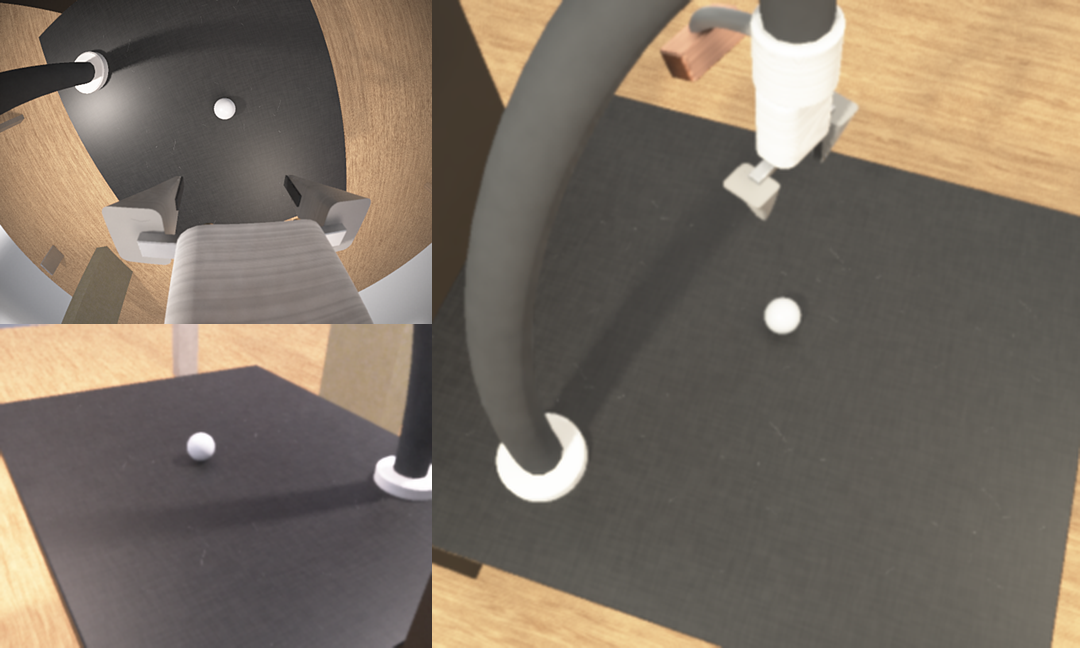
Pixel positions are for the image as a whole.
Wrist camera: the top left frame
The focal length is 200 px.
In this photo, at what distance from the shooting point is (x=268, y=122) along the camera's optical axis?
0.39m

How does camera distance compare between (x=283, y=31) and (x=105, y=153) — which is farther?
(x=105, y=153)

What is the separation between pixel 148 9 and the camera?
28.3 centimetres

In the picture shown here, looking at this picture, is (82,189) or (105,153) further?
(82,189)

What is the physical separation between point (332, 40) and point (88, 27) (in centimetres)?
136.7

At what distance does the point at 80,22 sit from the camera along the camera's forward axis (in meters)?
0.28

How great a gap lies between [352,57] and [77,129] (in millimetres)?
1589

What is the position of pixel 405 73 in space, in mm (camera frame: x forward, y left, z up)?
(1004, -1644, 771)

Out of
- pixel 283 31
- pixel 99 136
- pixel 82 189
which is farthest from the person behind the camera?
pixel 82 189

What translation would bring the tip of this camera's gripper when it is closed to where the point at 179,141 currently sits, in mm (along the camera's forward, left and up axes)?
(277, 90, 56)

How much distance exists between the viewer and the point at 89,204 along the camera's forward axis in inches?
61.54

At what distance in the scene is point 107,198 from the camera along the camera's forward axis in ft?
4.99

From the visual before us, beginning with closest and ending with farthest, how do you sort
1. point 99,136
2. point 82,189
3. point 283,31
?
point 283,31 → point 99,136 → point 82,189

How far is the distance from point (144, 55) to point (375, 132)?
174.9cm

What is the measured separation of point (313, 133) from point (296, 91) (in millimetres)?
104

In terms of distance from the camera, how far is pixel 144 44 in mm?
316

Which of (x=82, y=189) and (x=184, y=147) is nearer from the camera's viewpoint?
(x=184, y=147)

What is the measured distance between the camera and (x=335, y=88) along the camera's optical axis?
35.1cm

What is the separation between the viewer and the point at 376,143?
1300 mm

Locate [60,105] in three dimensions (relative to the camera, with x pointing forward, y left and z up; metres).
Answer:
(1.150, 1.215, 0.440)

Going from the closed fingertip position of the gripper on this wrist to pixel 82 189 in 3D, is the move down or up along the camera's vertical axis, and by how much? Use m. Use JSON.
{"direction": "down", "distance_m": 0.235}

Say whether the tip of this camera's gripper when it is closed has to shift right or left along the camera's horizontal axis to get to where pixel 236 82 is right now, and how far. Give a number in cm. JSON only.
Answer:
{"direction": "right", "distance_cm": 2.6}

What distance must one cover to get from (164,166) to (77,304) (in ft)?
6.06

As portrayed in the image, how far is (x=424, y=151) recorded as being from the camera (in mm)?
1326

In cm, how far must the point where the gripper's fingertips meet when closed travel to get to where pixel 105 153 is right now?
40.2

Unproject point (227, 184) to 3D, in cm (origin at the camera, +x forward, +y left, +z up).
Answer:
(45.4, -2.7, -5.3)

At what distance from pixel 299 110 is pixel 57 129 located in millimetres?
1727
